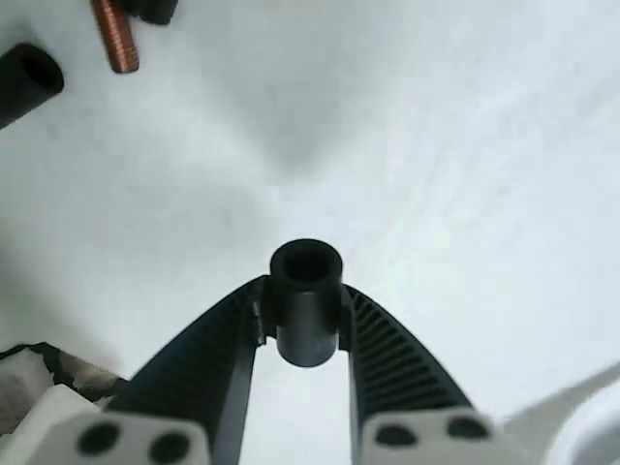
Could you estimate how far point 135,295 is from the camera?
19.9cm

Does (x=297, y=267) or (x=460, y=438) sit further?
(x=297, y=267)

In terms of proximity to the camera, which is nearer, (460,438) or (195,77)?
(460,438)

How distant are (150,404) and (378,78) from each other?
108mm

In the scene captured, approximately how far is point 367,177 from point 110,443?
0.111 metres

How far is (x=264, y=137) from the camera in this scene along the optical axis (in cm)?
15.1

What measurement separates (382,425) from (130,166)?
133 millimetres

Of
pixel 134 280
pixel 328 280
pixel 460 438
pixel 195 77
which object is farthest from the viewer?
pixel 134 280

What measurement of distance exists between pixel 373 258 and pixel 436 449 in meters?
0.104

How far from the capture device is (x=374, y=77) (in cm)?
13.6

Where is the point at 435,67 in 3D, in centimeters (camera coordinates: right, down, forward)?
(3.5, -5.0, 13.2)

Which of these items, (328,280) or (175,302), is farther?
(175,302)

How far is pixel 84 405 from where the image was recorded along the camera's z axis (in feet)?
0.729

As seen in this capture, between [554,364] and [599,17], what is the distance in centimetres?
13.6

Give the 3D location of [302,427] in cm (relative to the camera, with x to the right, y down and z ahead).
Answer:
(-0.9, 10.3, 23.2)

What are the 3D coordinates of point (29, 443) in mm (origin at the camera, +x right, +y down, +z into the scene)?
(-131, 95, 196)

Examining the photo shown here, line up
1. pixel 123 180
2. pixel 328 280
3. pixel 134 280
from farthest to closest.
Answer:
pixel 134 280, pixel 123 180, pixel 328 280

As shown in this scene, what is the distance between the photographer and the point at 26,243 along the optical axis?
19.1cm

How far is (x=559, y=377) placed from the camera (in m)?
0.190

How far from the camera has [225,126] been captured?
15.1 centimetres

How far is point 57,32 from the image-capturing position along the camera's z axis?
0.463ft

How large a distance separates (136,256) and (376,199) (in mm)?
105

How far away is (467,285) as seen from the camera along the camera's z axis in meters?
0.172
